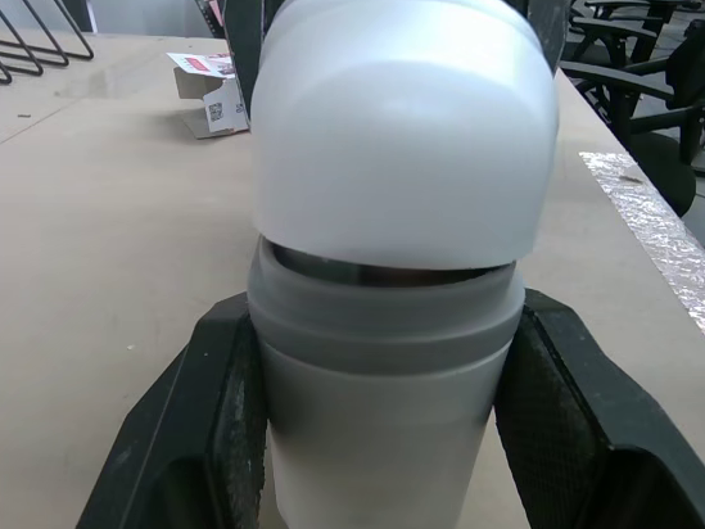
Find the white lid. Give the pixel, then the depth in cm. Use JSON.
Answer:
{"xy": [400, 127], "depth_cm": 5.7}

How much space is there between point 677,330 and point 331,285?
0.167 m

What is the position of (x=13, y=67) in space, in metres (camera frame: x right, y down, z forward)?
(-0.295, -0.171, 0.428)

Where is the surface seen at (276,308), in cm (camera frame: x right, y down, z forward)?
(-1.1, 0.6, 7.1)

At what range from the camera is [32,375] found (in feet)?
0.503

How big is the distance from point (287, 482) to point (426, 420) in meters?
0.035

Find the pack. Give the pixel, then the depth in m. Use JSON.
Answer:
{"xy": [209, 87], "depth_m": 0.301}

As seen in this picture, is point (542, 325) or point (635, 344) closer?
point (542, 325)

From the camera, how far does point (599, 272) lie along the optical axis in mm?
210

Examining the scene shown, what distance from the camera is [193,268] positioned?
0.659 feet

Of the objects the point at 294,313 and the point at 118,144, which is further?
the point at 118,144

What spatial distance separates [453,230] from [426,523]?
6.1 cm

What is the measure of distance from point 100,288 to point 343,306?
15.5 cm

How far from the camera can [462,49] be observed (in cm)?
6.0

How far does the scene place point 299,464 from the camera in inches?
3.40

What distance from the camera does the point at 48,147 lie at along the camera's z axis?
0.983 feet

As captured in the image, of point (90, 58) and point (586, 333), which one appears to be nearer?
point (586, 333)

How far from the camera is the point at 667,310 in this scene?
190mm

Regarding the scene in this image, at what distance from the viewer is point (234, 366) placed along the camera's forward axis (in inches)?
2.72
